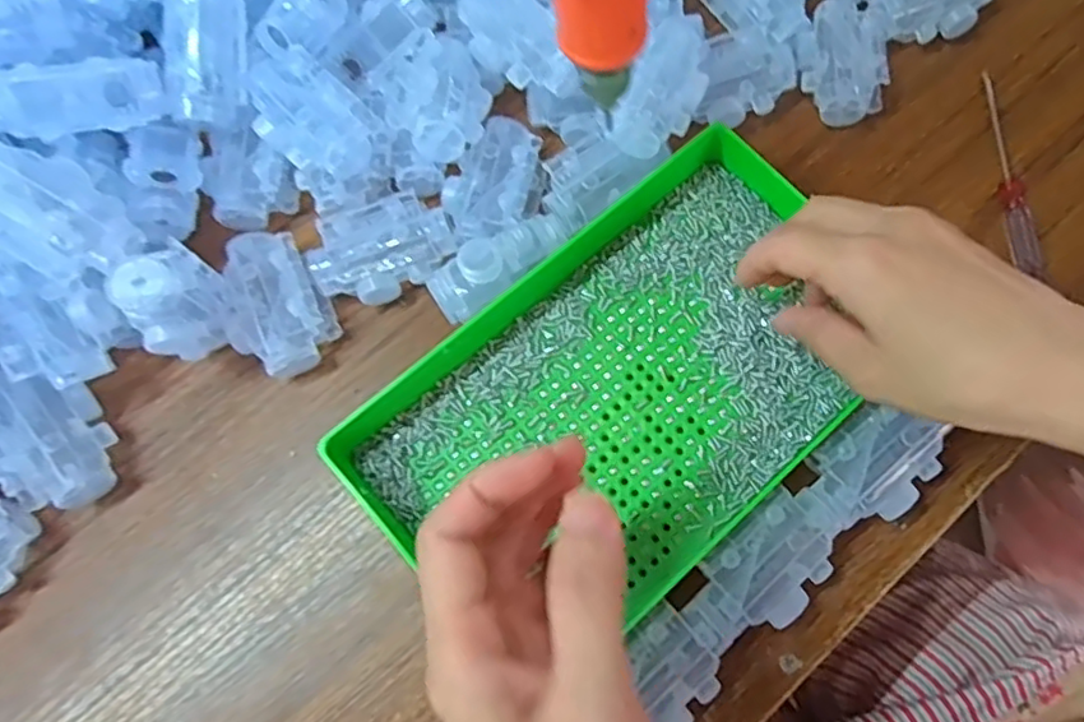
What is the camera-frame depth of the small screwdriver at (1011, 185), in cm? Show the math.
Edges: (984, 71), (1039, 280)
Real span across the view ≈ 11.7 cm
Apparent span = √((1039 - 984)² + (280 - 71)²) = 216 px
Focal length ≈ 740 px
Depth = focal length · real span / apparent span = 740 · 11.7 / 216 = 40.1 cm
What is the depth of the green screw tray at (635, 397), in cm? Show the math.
Edges: (385, 534), (804, 195)
Real span across the view ≈ 25.1 cm
Apparent span = √((804 - 385)² + (534 - 195)²) = 539 px
Depth = focal length · real span / apparent span = 740 · 25.1 / 539 = 34.5 cm
